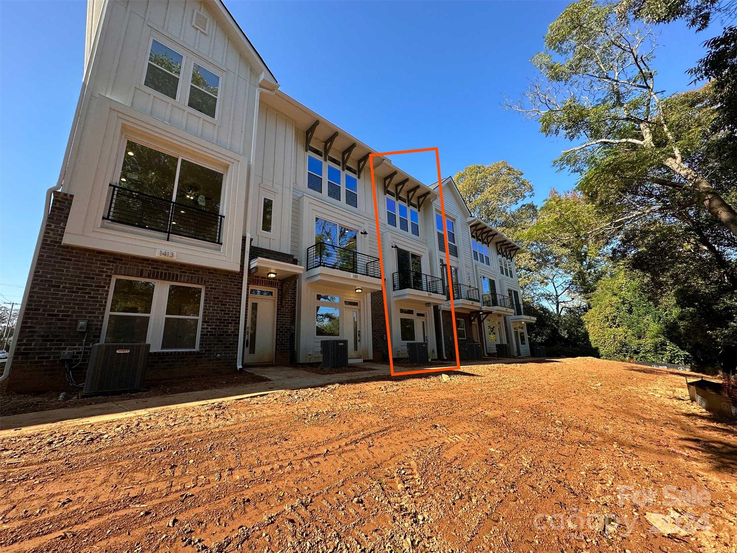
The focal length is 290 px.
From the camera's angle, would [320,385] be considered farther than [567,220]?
No

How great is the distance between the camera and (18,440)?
9.46 ft

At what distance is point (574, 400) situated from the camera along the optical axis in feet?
18.7

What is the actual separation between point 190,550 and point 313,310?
8699mm

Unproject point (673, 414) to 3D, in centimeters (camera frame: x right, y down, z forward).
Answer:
(563, 255, 529)

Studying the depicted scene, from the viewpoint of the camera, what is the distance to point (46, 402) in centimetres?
439

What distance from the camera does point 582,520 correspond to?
211 cm

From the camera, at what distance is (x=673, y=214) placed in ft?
32.5

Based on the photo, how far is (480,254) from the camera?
70.7 ft

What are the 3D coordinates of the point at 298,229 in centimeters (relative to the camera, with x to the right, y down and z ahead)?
(-259, -173, 1056)

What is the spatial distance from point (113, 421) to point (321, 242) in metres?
8.32

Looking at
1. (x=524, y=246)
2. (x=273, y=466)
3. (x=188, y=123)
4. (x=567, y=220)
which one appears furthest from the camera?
(x=524, y=246)

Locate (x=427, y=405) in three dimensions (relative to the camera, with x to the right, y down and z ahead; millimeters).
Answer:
(980, 2129, 4746)

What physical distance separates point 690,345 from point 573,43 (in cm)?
1385

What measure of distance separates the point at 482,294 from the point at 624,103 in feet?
39.4

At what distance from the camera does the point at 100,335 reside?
228 inches

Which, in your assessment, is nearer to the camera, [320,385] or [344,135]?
[320,385]

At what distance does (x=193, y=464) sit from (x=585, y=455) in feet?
13.2

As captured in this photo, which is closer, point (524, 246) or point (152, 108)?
point (152, 108)

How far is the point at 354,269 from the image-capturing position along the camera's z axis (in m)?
11.6

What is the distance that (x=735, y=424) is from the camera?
187 inches

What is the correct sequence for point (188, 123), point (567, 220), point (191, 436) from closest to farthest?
point (191, 436) < point (188, 123) < point (567, 220)

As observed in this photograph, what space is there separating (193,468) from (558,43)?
1792 cm
